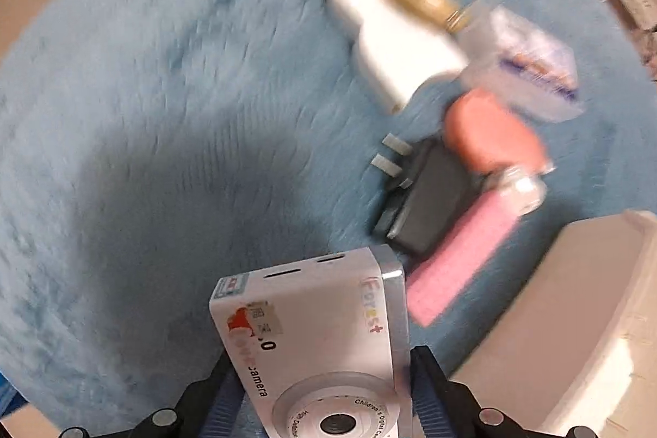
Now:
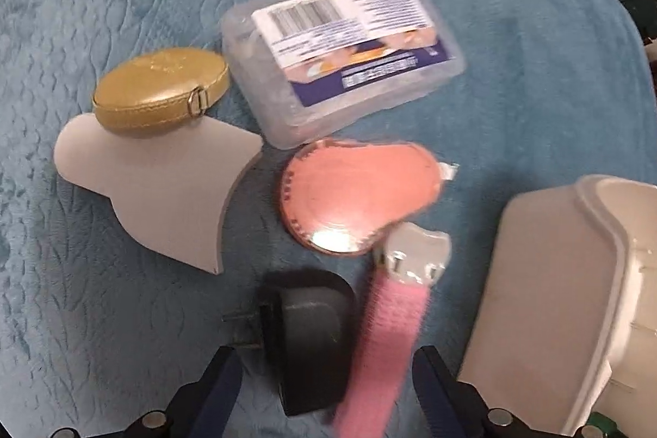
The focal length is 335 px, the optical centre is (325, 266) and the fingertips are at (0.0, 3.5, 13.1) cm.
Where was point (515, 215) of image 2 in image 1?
[573, 229]
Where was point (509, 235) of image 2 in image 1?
[564, 240]
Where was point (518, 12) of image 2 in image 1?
[619, 125]
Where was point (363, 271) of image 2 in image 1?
[477, 186]
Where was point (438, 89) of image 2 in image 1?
[559, 122]
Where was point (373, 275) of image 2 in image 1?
[483, 191]
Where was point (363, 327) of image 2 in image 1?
[467, 211]
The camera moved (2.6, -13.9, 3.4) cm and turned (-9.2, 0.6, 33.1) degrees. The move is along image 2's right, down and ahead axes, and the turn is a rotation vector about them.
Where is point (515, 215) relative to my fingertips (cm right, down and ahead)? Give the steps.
Match in image 1: (573, 229)
Lens distortion: too large to triangulate
Depth ≈ 14.7 cm
Right of the camera ≈ 9.5 cm
Down from the camera ≈ -2.6 cm
Offset = (right, down, depth) - fingertips = (9.5, -2.6, 14.7) - (0.0, 3.5, 13.1) = (9.5, -6.1, 1.6) cm
Would the fingertips close on that exact spot? no
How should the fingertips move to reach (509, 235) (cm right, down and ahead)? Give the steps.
Match in image 1: (564, 240)
Lens distortion: too large to triangulate
Depth ≈ 14.9 cm
Right of the camera ≈ 9.2 cm
Down from the camera ≈ -1.5 cm
Offset = (right, down, depth) - fingertips = (9.2, -1.5, 14.9) - (0.0, 3.5, 13.1) = (9.2, -5.0, 1.8) cm
Would the fingertips close on that exact spot? no
